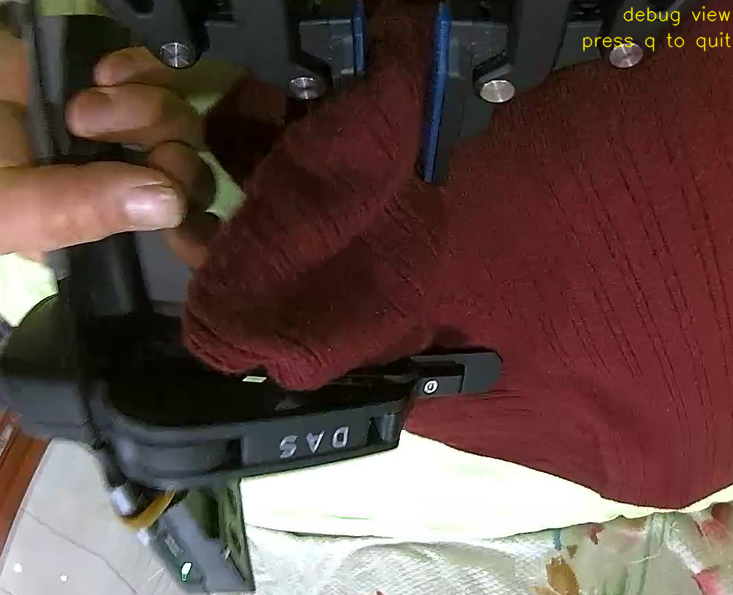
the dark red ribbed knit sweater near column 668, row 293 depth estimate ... 0.12m
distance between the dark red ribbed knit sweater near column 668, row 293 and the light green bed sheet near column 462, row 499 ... 0.27m
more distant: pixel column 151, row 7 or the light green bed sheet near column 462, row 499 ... The light green bed sheet near column 462, row 499
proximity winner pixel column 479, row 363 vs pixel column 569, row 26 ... Pixel column 569, row 26
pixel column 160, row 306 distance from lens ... 0.11m
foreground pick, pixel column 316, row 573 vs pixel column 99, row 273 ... Pixel column 99, row 273
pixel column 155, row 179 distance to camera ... 0.09m
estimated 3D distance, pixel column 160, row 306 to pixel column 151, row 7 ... 0.08m
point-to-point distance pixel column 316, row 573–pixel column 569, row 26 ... 0.64m
